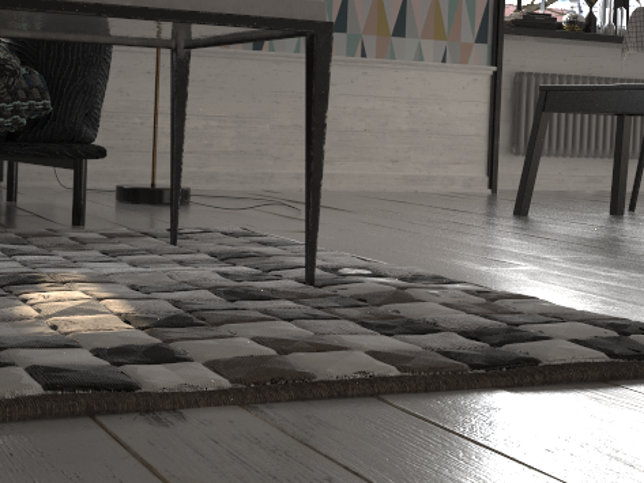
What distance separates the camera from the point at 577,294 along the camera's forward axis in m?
2.22

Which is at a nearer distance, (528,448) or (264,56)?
(528,448)

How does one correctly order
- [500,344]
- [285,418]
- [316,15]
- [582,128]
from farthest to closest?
1. [582,128]
2. [316,15]
3. [500,344]
4. [285,418]

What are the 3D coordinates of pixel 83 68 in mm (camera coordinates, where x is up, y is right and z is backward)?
(454, -626, -3131)

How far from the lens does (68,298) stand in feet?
5.75

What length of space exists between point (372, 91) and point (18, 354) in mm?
4158

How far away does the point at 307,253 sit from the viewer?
2041 mm

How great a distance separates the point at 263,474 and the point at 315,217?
40.8 inches

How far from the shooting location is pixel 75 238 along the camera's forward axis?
268 cm

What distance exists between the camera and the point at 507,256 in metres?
2.85

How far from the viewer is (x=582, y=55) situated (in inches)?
245

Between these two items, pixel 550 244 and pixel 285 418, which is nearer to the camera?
pixel 285 418

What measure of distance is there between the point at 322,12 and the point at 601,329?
72cm

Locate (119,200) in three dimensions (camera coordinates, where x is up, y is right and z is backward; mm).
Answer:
(139, -689, -4081)

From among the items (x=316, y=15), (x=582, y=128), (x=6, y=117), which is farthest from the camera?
(x=582, y=128)

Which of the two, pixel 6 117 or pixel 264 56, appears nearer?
pixel 6 117

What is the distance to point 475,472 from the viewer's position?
1.06 meters

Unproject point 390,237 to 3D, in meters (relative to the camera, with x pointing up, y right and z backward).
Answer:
(0.01, 0.18, -3.23)

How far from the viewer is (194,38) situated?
241cm

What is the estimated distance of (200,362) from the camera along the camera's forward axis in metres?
1.39

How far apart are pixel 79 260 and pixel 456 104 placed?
11.6 ft

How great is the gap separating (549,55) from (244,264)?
4.16 m

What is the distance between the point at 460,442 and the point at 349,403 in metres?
0.18
